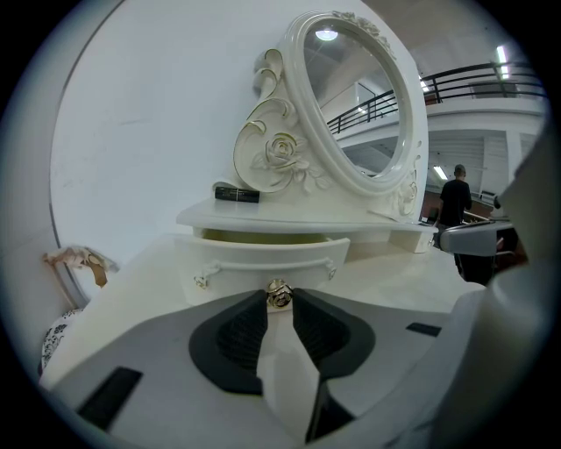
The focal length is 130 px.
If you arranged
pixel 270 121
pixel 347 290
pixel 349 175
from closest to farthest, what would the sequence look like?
pixel 347 290
pixel 270 121
pixel 349 175

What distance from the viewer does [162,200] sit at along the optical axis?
0.22 metres

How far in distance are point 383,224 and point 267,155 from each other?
0.24 metres

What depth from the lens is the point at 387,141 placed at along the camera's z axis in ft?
8.13

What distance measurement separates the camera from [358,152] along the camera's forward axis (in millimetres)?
3502

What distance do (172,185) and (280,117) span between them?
24.5 centimetres

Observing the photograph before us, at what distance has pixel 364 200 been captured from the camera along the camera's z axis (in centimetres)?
31.7

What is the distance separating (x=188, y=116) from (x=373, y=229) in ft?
1.31

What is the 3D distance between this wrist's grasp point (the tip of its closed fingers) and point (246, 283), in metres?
0.04

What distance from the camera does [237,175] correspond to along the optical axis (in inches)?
8.50

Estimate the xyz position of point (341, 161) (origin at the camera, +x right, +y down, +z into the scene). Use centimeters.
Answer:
(13.1, -12.9, 25.1)

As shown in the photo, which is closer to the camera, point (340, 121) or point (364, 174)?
point (364, 174)

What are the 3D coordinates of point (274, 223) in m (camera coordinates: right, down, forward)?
(-0.004, 0.001, 0.122)

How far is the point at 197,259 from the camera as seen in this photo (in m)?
0.10

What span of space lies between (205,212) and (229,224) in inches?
1.40

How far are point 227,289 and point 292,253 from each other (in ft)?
0.22

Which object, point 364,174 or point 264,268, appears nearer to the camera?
point 264,268

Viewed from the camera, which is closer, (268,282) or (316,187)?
(268,282)

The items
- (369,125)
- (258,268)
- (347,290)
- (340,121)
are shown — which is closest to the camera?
(258,268)

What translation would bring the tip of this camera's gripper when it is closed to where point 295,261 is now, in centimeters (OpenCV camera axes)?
(0.6, -1.9, 0.4)

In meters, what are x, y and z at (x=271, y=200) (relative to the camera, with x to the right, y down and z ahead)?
(-0.016, -0.042, 0.249)

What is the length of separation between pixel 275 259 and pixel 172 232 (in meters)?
0.27

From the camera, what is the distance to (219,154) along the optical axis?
226 millimetres

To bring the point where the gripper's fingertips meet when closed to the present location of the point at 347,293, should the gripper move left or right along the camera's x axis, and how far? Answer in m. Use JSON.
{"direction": "right", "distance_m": 0.090}

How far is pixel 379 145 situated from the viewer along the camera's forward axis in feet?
9.44

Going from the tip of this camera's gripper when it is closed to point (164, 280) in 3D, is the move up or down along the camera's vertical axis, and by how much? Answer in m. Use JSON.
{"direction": "down", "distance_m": 0.023}

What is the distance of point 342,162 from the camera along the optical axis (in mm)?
252
